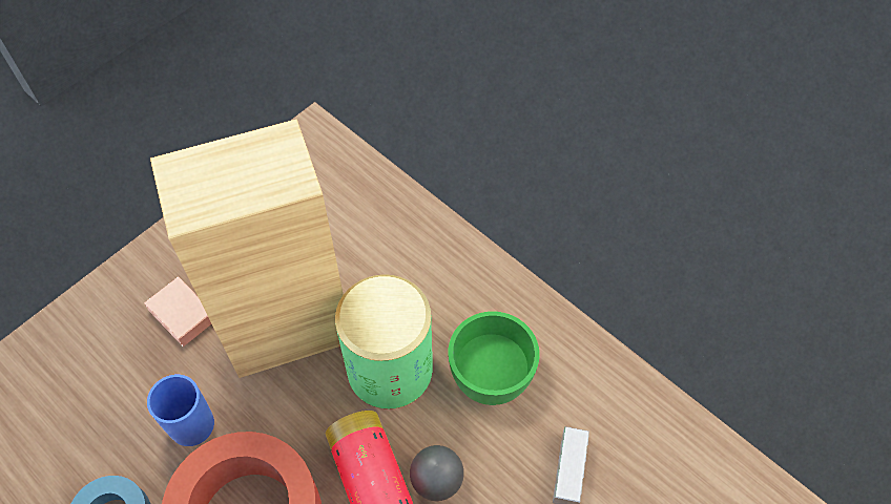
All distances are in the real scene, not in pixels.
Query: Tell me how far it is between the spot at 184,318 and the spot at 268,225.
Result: 22.9 cm
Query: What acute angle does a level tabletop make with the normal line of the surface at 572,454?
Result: 90 degrees
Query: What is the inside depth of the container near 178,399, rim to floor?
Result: 5.7 cm
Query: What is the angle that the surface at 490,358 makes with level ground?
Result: 0 degrees
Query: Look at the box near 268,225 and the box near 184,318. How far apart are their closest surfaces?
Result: 0.6 cm
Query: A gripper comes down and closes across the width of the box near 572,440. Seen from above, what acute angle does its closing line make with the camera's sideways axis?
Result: 11 degrees
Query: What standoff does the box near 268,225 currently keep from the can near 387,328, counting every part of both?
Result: 0.6 cm
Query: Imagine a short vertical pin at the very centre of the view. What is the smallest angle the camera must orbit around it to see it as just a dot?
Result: 31 degrees
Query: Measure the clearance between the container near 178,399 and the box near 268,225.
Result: 3.5 cm
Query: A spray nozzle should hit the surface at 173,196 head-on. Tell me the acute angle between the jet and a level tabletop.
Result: 90 degrees
